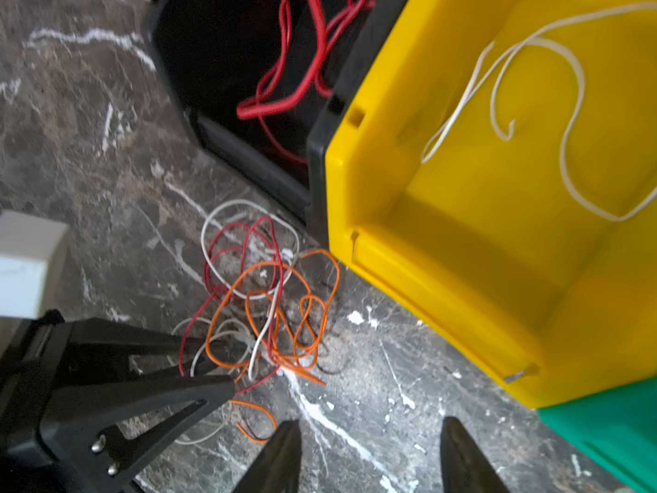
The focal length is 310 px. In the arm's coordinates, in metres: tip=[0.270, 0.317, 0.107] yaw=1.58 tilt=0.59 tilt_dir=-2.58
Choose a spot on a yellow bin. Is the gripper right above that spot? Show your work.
Yellow bin: at (511, 235)
Spot straight below the gripper: (424, 355)
Error right in the image: about 0.047 m
Error up in the image: about 0.065 m
Image right, in the arm's axes = (cos(yaw), sin(yaw)) = (cos(1.58), sin(1.58)) = (-0.009, 1.000)
Image up, in the arm's axes = (-sin(yaw), cos(yaw)) = (-1.000, -0.009)
Move = error right * image right + error up * image up = 0.047 * (-0.009, 1.000) + 0.065 * (-1.000, -0.009) = (-0.065, 0.046) m
Target = tip + move = (0.270, 0.317) + (-0.065, 0.046) = (0.205, 0.363) m
Length of the move = sqrt((-0.065)^2 + 0.046^2) = 0.080 m
Lined up (within 0.02 m)? 0.080 >= 0.02, so no
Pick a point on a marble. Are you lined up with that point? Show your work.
Marble: at (80, 152)
Spot straight below the gripper: (424, 355)
Error right in the image: about -0.313 m
Error up in the image: about 0.145 m
Image right, in the arm's axes = (cos(yaw), sin(yaw)) = (cos(1.58), sin(1.58)) = (-0.009, 1.000)
Image up, in the arm's axes = (-sin(yaw), cos(yaw)) = (-1.000, -0.009)
Move = error right * image right + error up * image up = -0.313 * (-0.009, 1.000) + 0.145 * (-1.000, -0.009) = (-0.142, -0.314) m
Target = tip + move = (0.270, 0.317) + (-0.142, -0.314) = (0.128, 0.003) m
Length of the move = sqrt((-0.142)^2 + (-0.314)^2) = 0.345 m
Lined up (within 0.02 m)? 0.345 >= 0.02, so no
